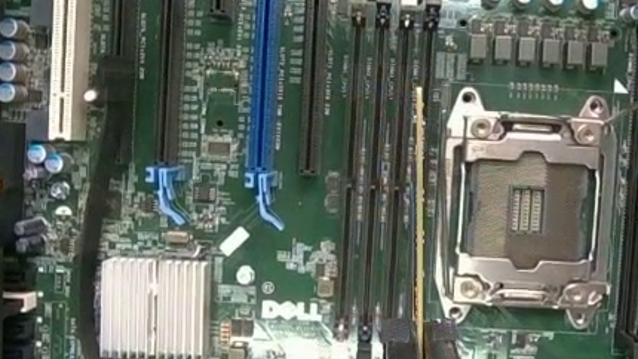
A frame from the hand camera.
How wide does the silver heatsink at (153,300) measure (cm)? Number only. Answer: 4.6
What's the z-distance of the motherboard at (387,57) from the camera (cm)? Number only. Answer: 25.1
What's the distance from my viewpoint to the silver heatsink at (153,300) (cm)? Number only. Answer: 25.0
